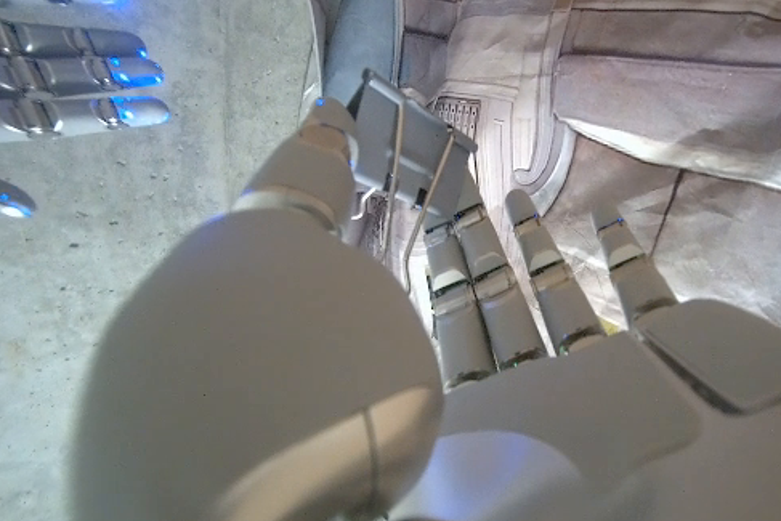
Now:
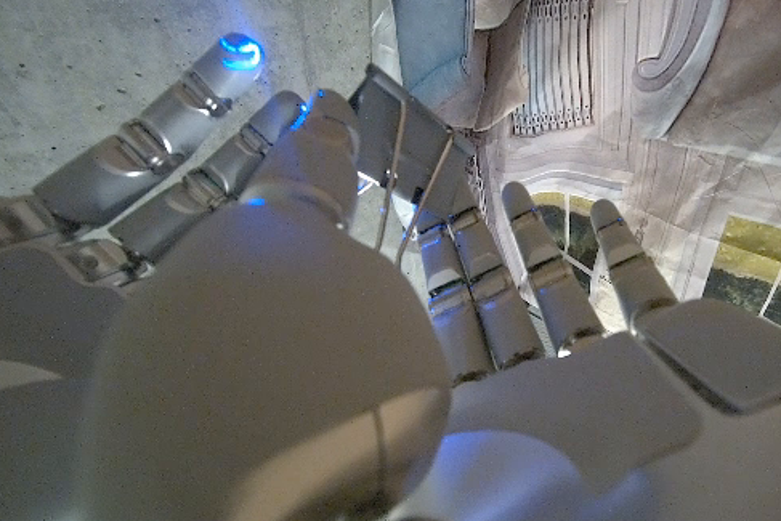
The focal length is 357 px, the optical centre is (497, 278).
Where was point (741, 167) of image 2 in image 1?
[582, 266]
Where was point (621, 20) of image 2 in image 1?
[498, 136]
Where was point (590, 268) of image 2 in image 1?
hidden
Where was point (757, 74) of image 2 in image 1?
[595, 197]
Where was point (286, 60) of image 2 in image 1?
[205, 101]
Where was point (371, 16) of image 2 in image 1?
[305, 86]
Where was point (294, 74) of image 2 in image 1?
[211, 115]
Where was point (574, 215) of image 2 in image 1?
hidden
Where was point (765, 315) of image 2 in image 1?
hidden
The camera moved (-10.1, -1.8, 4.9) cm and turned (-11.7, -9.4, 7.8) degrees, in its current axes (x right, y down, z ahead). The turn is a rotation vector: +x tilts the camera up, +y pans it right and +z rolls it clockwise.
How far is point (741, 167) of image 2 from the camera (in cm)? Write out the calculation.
Same point in image 1: (582, 266)
Lens distortion: small, but non-square pixels can throw off triangulation
Depth by eye ~ 44.3 cm
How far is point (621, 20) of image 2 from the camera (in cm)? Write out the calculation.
Same point in image 1: (498, 136)
Lens distortion: small, but non-square pixels can throw off triangulation
Depth by eye ~ 44.1 cm
